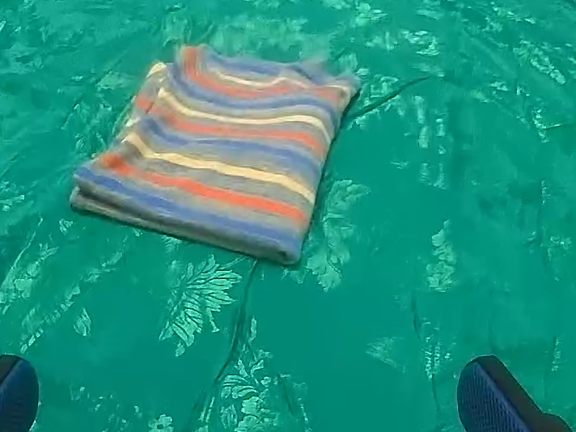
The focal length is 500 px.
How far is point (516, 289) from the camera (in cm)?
34.5
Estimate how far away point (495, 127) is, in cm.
48.1
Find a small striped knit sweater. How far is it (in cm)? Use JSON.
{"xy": [218, 154], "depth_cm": 41.1}
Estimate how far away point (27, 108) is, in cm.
47.4
